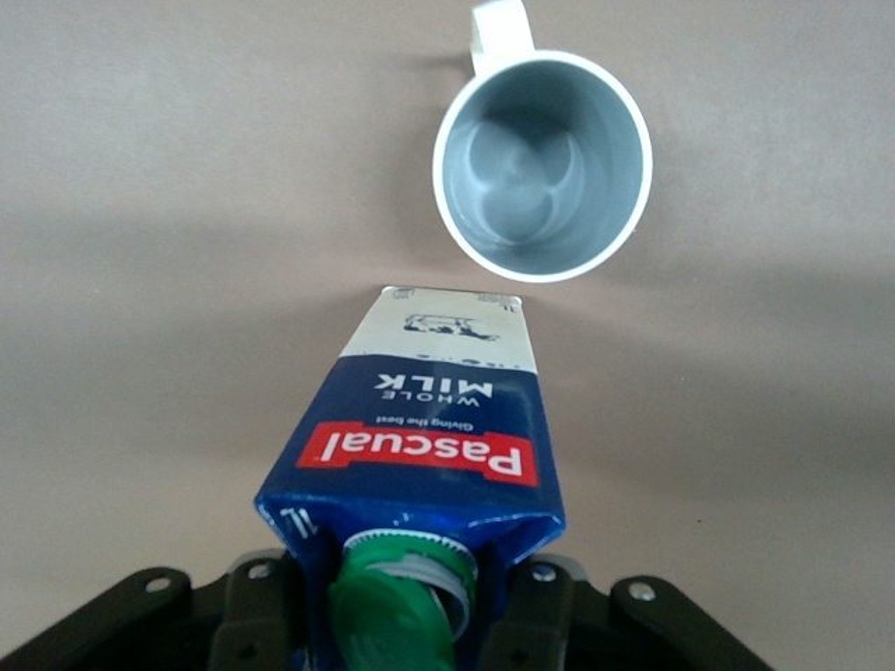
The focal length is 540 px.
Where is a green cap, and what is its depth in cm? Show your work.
Location: (402, 594)
Opposite edges: (329, 600), (473, 600)
Apparent size = 473 - 329 = 144 px
Real size ≈ 3.0 cm
Distance from the camera = focal length · real size / apparent size = 540 · 3.0 / 144 = 11.2 cm
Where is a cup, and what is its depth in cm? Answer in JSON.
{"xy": [541, 161], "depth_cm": 29.1}
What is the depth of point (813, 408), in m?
0.323
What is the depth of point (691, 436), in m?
0.329
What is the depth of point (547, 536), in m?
0.115
